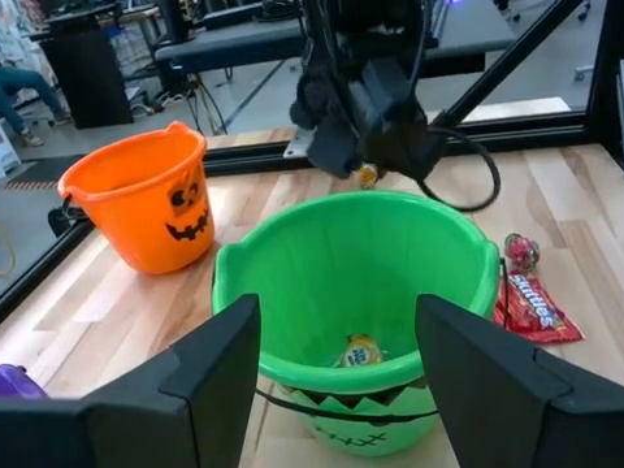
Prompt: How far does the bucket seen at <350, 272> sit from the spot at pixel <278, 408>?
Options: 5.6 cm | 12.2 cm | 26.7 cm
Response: 12.2 cm

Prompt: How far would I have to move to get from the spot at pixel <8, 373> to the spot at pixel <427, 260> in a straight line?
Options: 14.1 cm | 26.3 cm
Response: 26.3 cm

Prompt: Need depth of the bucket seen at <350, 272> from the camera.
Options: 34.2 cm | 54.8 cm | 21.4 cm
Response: 34.2 cm

